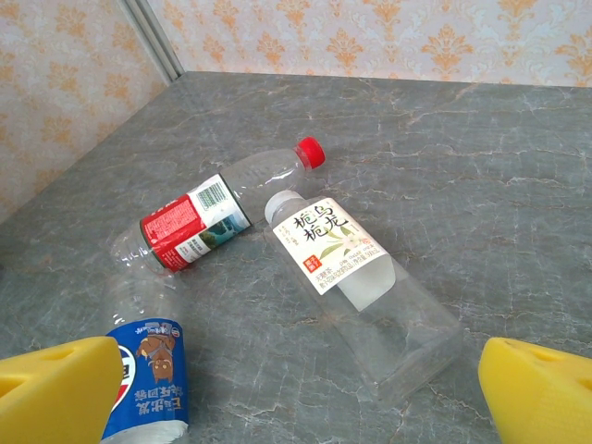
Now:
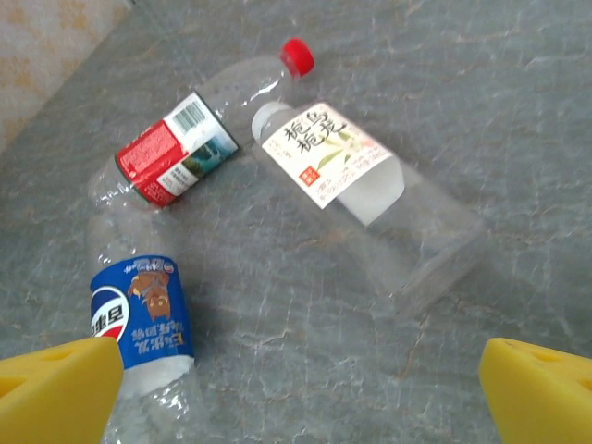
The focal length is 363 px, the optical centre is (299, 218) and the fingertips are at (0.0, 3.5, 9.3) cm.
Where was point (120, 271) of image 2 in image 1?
[132, 331]
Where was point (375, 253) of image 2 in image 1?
[365, 339]
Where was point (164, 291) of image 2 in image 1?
[169, 355]
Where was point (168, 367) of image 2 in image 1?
[163, 431]
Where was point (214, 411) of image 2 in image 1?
out of view
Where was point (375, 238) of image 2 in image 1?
[366, 324]
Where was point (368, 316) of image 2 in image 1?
[354, 399]
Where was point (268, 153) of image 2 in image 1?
[278, 237]
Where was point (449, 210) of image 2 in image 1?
[432, 306]
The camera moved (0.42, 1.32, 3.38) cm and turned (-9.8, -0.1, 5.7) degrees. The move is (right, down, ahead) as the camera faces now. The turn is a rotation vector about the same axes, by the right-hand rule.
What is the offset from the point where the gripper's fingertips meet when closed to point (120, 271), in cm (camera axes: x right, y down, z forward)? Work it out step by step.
Match in image 1: (132, 331)
Lens distortion: small
Without the rotation = (132, 331) rotated by (9.8, 0.1, -5.7) degrees = (148, 281)
Shift in x = 148 − 120 = 28 px
Pixels from centre = 148 − 299 = -151 px
Depth = (focal length × move right − pixels from centre × move ahead) / shift = (363 × 0.42 − (-151) × 3.38) / 28 = (152.46 − (-510.38)) / 28 = 662.84 / 28 = 23.7 cm
Right of the camera = (x − centre x) × depth / focal length = (120 − 299) × 23.7 / 363 = -11.7 cm
Down from the camera = (y − centre y) × depth / focal length = (271 − 218) × 23.7 / 363 = 3.5 cm
From the fingertips = (right, down, depth) − fingertips = (-11.7, 3.5, 23.7) − (0.0, 3.5, 9.3) = (-11.7, 0.0, 14.4) cm
Between the fingers? no
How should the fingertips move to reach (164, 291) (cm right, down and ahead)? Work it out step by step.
Match in image 1: (169, 355)
Lens distortion: small
Without the rotation = (169, 355) rotated by (9.8, 0.1, -5.7) degrees = (187, 299)
Shift in x = 187 − 164 = 23 px
Pixels from centre = 187 − 299 = -112 px
Depth = (focal length × move right − pixels from centre × move ahead) / shift = (363 × 0.42 − (-112) × 3.38) / 23 = (152.46 − (-378.56)) / 23 = 531.02 / 23 = 23.1 cm
Right of the camera = (x − centre x) × depth / focal length = (164 − 299) × 23.1 / 363 = -8.6 cm
Down from the camera = (y − centre y) × depth / focal length = (291 − 218) × 23.1 / 363 = 4.6 cm
From the fingertips = (right, down, depth) − fingertips = (-8.6, 4.6, 23.1) − (0.0, 3.5, 9.3) = (-8.6, 1.1, 13.8) cm
Between the fingers? no
